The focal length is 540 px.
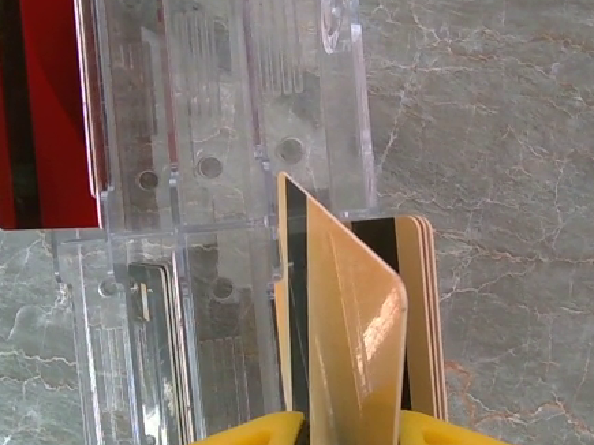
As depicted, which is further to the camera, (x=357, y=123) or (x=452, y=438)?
(x=357, y=123)

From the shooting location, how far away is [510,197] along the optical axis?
20.9 cm

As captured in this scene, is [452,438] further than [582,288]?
No

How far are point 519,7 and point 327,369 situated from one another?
7.42 inches

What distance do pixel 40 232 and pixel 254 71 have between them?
102 millimetres

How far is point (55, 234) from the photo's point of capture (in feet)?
0.691

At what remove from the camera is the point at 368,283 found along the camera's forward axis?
78 mm

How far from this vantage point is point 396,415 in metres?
0.074

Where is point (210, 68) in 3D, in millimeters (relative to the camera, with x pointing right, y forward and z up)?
(-31, 202, 57)

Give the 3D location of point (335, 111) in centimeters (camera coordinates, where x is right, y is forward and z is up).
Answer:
(1.5, 21.0, 4.4)

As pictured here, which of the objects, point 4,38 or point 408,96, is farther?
point 408,96

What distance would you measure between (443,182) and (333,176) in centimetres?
4.4

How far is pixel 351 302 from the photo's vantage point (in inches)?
3.16

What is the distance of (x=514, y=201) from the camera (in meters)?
0.209

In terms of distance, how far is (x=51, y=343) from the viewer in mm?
210

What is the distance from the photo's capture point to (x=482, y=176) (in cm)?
21.0

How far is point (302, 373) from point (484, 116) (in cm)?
15.7

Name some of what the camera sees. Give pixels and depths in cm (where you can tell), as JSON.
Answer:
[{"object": "stacked cards", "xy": [423, 321], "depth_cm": 10.8}, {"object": "clear tray", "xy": [220, 62]}]
